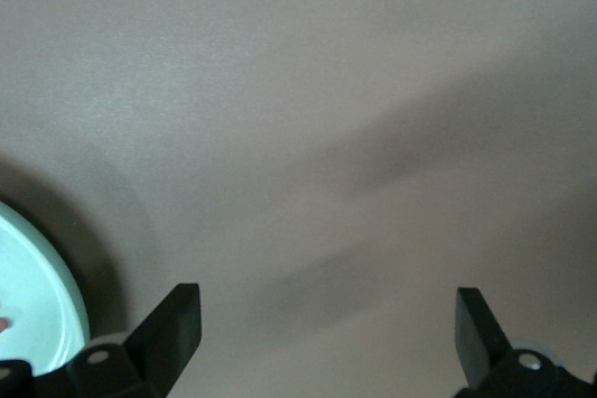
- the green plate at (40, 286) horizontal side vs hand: left
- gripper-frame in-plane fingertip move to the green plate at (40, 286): left 173 millimetres, then down 28 millimetres
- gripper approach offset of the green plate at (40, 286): 84 millimetres
